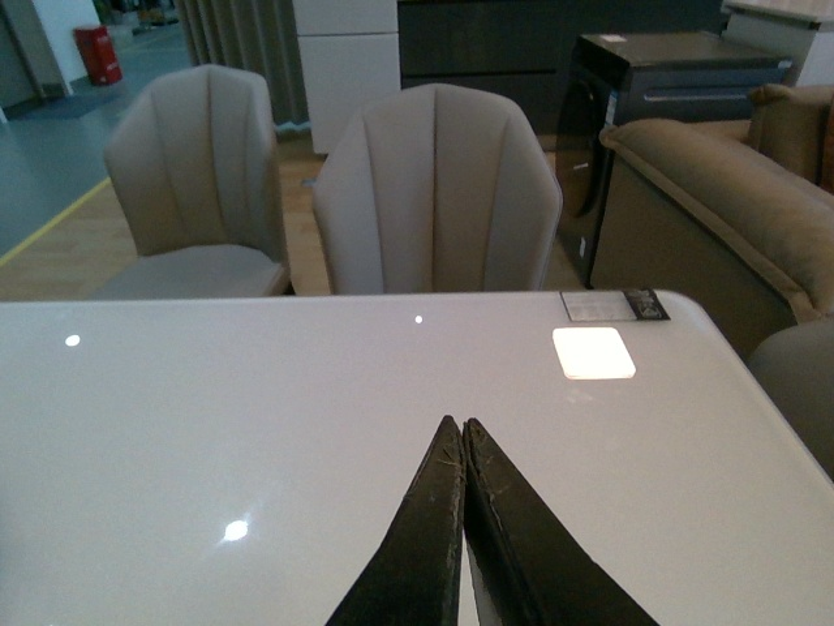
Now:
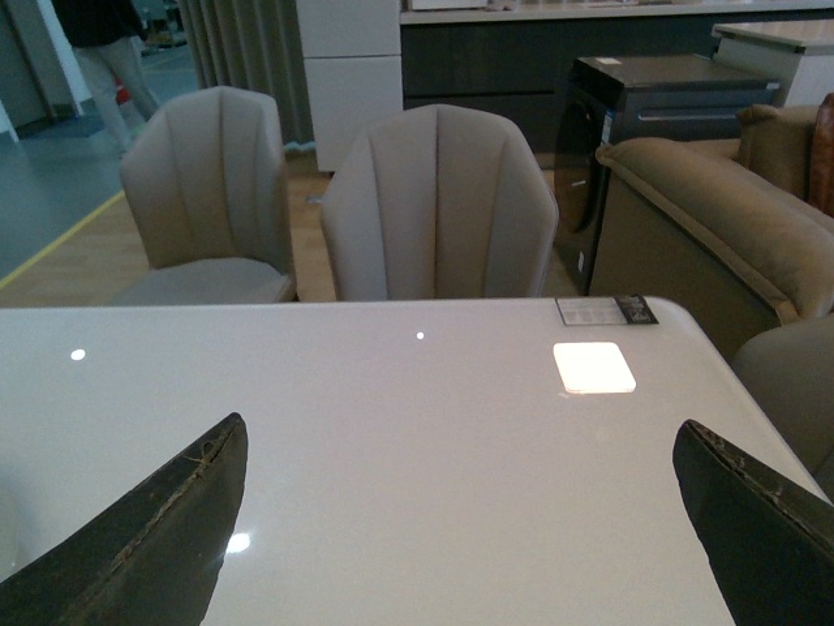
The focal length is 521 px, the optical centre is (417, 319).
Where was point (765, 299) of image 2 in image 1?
[778, 290]
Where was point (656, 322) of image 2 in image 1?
[667, 318]
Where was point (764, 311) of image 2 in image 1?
[776, 302]
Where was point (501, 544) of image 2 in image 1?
hidden
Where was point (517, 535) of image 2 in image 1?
hidden
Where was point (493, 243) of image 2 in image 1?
[493, 230]
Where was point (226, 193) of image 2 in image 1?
[215, 177]
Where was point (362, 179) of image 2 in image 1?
[356, 163]
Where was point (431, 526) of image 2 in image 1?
hidden
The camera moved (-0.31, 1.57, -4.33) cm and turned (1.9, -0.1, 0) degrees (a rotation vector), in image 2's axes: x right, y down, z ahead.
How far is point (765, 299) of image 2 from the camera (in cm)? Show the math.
Match in image 1: (778, 290)
Lens distortion: small
Corrected for the turn = (778, 290) rotated by (-1.9, 0.1, 0) degrees = (779, 307)
Parallax in x = 779 - 765 = 14 px
Pixels from centre = 779 - 417 = 362 px
Depth = (focal length × move right - pixels from centre × move ahead) / parallax = (521 × (-0.31) - 362 × (-4.33)) / 14 = (-161.51 - (-1567.46)) / 14 = 1405.95 / 14 = 100.4 cm
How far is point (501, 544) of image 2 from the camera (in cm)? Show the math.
Match in image 1: hidden, so can't triangulate
Depth ≈ 47.6 cm
